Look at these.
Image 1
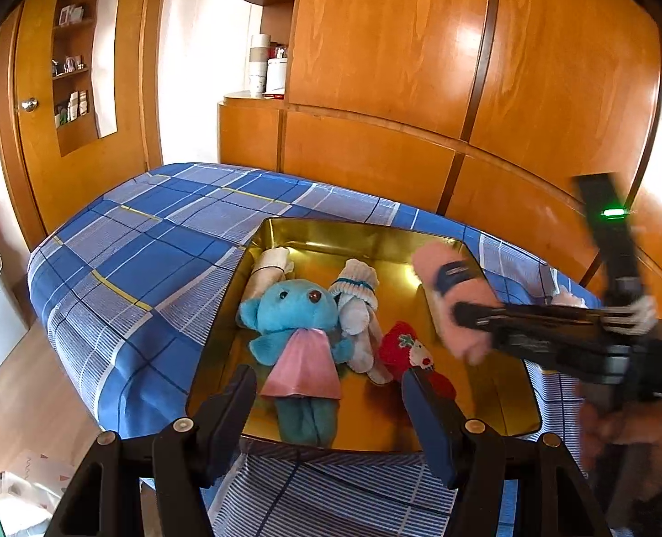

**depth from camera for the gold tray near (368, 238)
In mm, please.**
About 363 millimetres.

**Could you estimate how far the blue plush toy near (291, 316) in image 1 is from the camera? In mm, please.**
About 208 millimetres.

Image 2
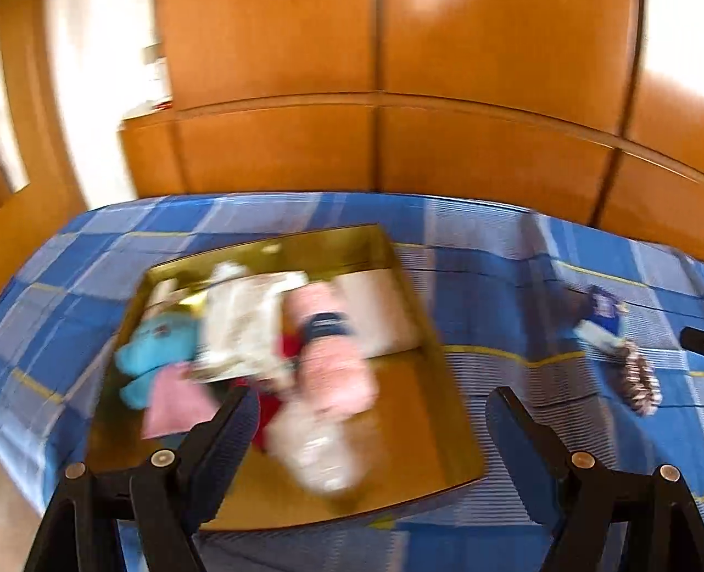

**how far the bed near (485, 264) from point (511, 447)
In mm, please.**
About 311 millimetres.

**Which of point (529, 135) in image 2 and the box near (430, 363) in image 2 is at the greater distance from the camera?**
Point (529, 135) in image 2.

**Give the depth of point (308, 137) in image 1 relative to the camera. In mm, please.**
About 559 millimetres.

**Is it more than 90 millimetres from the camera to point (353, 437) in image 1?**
Yes.

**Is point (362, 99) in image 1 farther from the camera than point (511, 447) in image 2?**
Yes.

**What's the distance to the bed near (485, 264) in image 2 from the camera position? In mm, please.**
About 368 millimetres.

